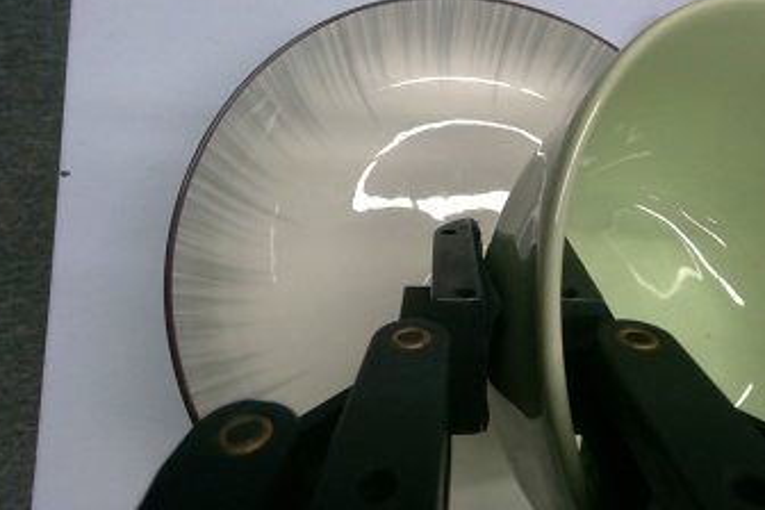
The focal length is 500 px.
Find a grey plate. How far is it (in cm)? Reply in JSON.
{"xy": [340, 181], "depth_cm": 16.0}
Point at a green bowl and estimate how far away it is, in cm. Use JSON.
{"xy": [763, 217], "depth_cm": 13.3}
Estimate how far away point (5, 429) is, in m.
0.683
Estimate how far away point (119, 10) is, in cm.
16.5
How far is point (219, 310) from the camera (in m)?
0.133
